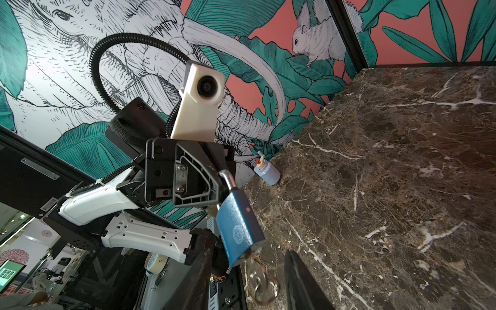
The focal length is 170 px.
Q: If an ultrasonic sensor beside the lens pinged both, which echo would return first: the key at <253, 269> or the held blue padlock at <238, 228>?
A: the held blue padlock
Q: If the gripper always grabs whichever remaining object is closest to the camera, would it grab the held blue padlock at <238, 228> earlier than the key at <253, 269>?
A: yes
